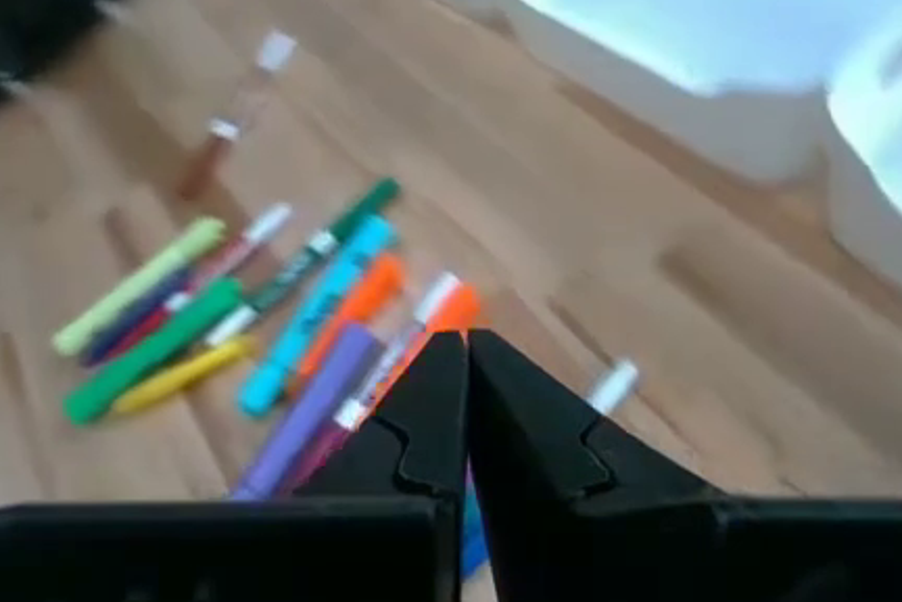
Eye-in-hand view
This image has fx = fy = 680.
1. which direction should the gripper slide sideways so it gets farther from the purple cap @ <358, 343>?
right
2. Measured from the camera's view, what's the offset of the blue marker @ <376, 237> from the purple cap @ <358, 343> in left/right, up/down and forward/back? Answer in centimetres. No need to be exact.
1 centimetre to the right; 5 centimetres up; 3 centimetres forward
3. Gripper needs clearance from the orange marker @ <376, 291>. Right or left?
right
